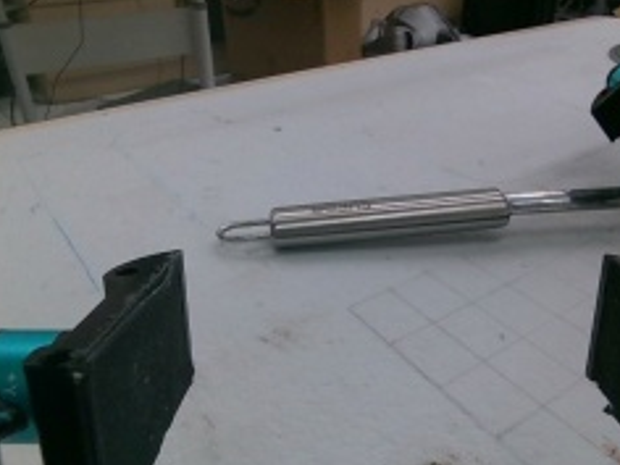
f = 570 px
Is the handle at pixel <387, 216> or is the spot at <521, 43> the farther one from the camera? the spot at <521, 43>
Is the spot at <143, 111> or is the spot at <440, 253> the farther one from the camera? the spot at <143, 111>
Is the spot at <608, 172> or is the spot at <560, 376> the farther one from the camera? the spot at <608, 172>
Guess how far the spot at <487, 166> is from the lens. 12.2 inches
